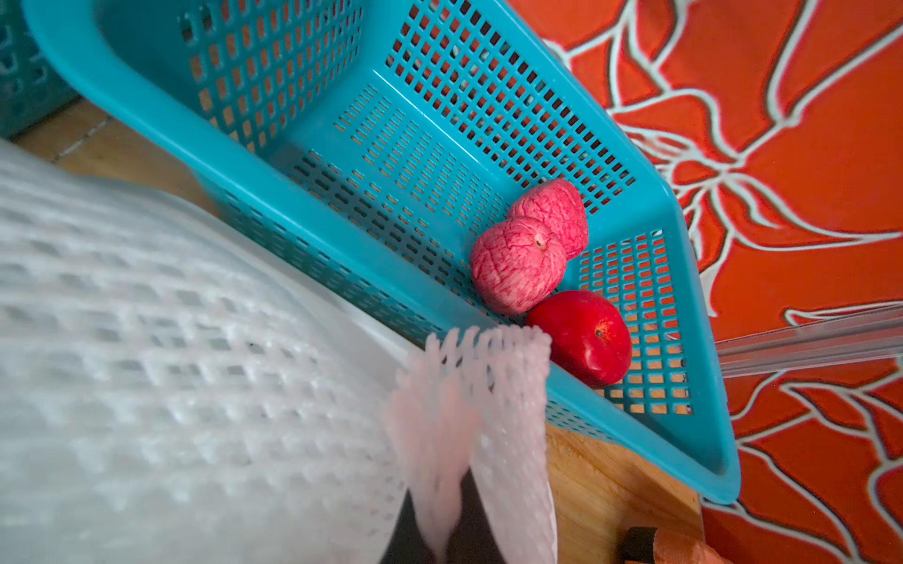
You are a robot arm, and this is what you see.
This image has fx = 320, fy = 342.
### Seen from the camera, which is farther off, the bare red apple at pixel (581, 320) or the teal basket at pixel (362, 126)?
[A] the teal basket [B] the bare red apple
[A]

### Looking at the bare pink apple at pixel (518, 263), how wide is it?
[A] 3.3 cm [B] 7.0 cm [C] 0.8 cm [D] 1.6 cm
[B]

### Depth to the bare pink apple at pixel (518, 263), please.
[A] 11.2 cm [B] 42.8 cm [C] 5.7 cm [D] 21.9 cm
[D]

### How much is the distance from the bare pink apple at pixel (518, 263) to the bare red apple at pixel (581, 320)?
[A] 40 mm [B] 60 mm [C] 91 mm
[B]

